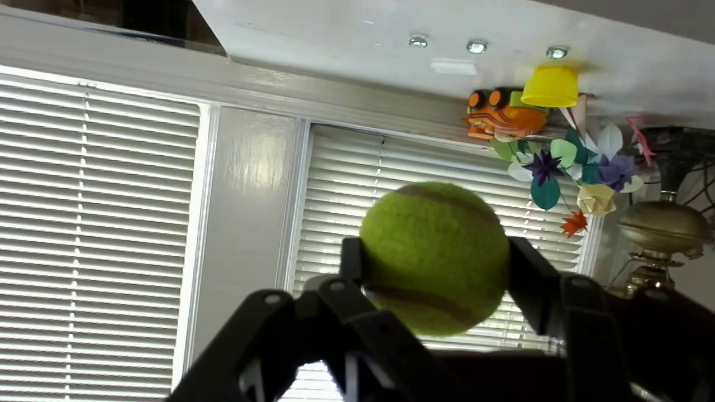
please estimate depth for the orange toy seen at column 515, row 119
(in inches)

about 22.8 inches

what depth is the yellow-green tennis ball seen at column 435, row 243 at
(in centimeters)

about 14.2 centimeters

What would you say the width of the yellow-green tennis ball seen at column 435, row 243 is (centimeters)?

about 5.3 centimeters

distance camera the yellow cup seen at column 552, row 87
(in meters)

about 0.443 meters

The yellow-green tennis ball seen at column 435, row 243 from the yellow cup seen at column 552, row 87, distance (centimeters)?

about 37.8 centimeters

